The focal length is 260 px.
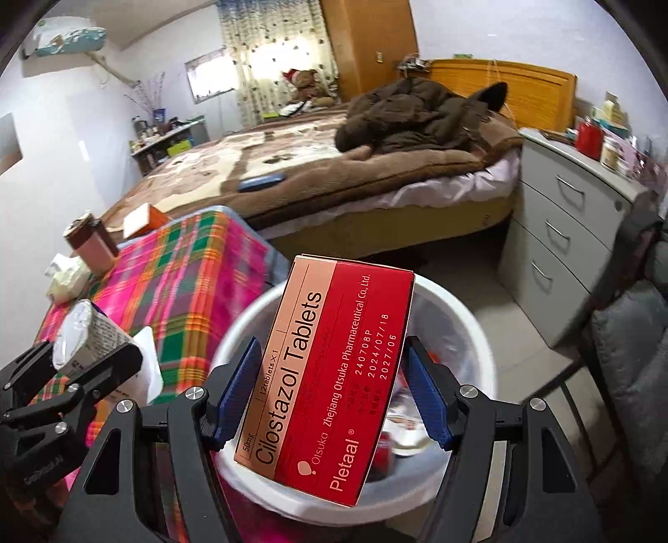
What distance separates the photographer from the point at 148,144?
179.9cm

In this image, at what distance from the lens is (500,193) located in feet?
1.941

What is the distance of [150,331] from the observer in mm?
152

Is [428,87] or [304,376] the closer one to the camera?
[304,376]

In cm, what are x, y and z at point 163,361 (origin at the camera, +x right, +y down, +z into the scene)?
(-17.4, 8.9, 22.5)

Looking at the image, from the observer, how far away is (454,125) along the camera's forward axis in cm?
61.9

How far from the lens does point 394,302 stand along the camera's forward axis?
0.107 m

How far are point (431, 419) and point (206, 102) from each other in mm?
2952

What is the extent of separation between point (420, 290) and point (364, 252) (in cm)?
46.5

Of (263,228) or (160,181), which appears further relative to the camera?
(160,181)

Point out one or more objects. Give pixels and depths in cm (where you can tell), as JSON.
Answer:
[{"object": "yogurt cup", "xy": [84, 330]}, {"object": "red tablet box", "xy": [326, 371], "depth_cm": 10.0}, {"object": "tissue pack", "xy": [67, 276]}, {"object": "dark chair", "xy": [626, 343]}]

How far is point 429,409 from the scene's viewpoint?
0.077 meters

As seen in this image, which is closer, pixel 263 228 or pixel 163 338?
pixel 163 338

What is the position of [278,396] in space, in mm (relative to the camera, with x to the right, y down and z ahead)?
(-21, 50, 99)

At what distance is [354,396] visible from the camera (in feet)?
0.307

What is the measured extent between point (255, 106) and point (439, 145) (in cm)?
220.6

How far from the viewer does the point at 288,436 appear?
0.297ft

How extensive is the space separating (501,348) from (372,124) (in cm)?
80.6
